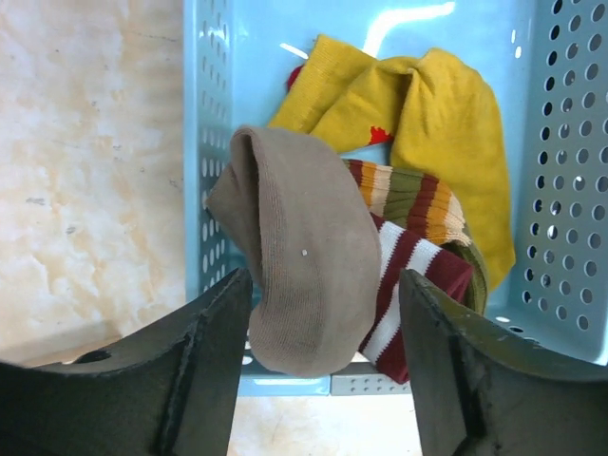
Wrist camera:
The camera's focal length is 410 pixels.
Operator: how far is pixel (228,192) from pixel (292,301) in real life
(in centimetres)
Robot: ~5.4 centimetres
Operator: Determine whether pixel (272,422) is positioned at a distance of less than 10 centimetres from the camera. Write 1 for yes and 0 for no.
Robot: 0
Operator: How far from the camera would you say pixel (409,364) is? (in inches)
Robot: ~5.1 inches
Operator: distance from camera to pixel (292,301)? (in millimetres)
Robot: ~162 millimetres
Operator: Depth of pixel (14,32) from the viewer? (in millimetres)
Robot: ~241 millimetres
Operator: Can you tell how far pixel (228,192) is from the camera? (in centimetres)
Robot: ~17.8 centimetres
